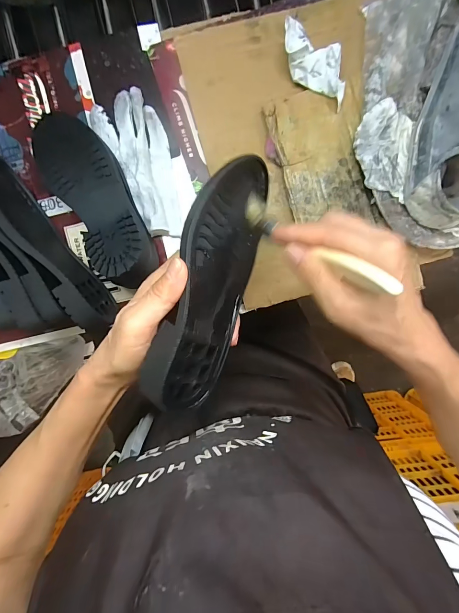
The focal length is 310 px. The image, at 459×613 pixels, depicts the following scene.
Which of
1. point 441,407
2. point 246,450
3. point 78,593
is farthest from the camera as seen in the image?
point 441,407

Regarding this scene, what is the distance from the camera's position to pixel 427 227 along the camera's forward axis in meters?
0.35

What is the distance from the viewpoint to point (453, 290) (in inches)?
46.00

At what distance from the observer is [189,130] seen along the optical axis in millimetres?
362

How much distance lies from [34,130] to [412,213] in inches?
17.97

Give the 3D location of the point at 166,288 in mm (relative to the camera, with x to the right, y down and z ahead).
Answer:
(-44, -13, 213)

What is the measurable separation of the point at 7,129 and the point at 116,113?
141 mm

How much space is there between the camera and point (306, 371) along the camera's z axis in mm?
436

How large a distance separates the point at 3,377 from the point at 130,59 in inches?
38.31

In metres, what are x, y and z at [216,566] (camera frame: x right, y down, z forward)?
(-0.006, 0.121, 0.144)

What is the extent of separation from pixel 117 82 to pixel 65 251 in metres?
0.21

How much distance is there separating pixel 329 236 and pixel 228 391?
0.683ft

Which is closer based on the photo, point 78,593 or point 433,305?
point 78,593

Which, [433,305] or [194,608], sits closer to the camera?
[194,608]

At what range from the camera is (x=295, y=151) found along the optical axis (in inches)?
13.80

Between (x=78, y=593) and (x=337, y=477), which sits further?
(x=337, y=477)

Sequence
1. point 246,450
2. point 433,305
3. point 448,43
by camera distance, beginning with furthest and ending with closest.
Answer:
point 433,305 → point 448,43 → point 246,450

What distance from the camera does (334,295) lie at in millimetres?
220

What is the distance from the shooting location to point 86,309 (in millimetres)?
329

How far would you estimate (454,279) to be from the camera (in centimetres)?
114.6

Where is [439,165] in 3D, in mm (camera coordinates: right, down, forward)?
(211, -142, 311)

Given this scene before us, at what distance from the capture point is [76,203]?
0.35 meters

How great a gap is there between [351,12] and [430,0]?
7.9 cm
